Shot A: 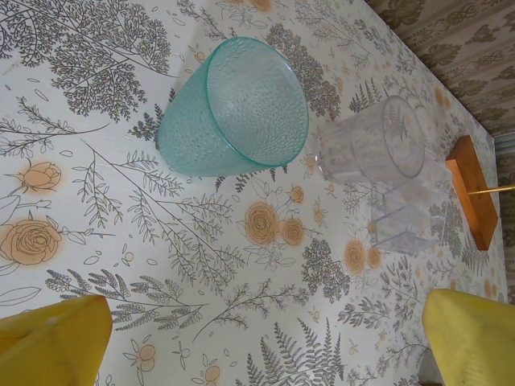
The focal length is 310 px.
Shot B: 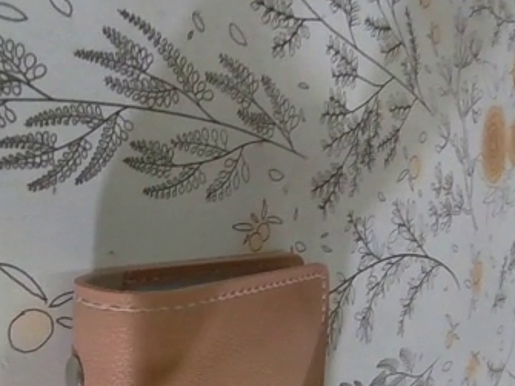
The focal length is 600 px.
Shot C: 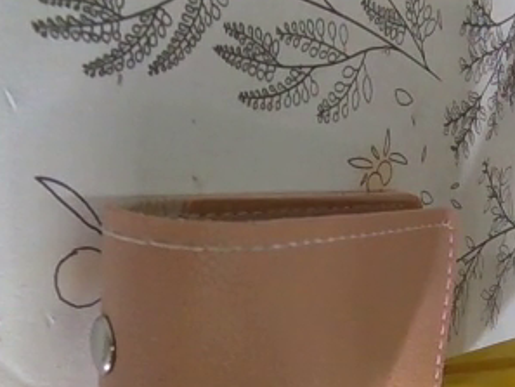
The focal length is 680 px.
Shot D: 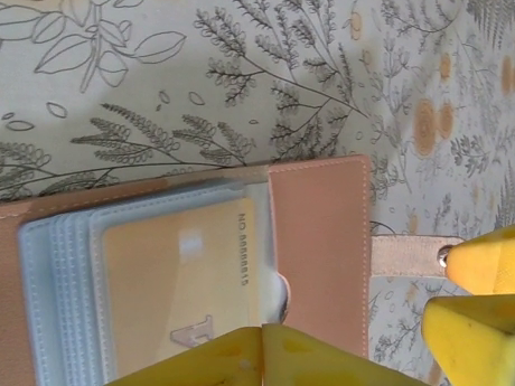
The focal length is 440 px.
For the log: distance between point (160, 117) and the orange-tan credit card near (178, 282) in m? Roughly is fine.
My estimate is 0.05 m.

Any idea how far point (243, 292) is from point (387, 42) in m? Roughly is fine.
Around 0.17 m, point to point.

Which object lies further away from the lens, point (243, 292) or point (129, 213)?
Probably point (243, 292).

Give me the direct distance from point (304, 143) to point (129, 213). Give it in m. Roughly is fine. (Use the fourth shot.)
Approximately 0.10 m.

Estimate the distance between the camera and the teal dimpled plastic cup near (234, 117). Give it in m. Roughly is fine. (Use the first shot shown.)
Depth: 0.25 m.

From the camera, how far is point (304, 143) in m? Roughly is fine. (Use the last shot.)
It's about 0.19 m away.

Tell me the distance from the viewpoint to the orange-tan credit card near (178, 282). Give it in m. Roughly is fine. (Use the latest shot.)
Around 0.13 m.

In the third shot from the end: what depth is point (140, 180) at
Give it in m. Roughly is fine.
It's roughly 0.12 m from the lens.

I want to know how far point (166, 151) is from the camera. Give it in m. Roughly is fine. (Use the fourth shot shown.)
Its depth is about 0.14 m.

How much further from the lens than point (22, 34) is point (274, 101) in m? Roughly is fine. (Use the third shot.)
It's 0.03 m deeper.

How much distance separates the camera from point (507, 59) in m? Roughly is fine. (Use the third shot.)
Roughly 0.17 m from the viewpoint.

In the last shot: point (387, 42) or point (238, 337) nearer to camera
Point (238, 337), by the look of it.

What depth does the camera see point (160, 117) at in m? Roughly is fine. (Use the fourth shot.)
0.14 m or so.

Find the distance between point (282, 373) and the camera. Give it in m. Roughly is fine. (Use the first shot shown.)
Maybe 0.29 m.

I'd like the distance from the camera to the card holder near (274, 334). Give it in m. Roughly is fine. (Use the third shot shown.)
It's roughly 0.09 m from the lens.

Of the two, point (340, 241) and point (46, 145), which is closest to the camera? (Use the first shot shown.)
The nearer one is point (46, 145).

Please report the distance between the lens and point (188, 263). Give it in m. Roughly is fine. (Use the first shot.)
It's 0.24 m away.

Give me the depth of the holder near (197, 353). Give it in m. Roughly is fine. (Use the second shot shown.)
Looks like 0.11 m.

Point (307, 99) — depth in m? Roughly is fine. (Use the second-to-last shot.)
Roughly 0.11 m from the viewpoint.

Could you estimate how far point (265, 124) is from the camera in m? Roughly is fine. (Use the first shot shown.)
I'd estimate 0.23 m.

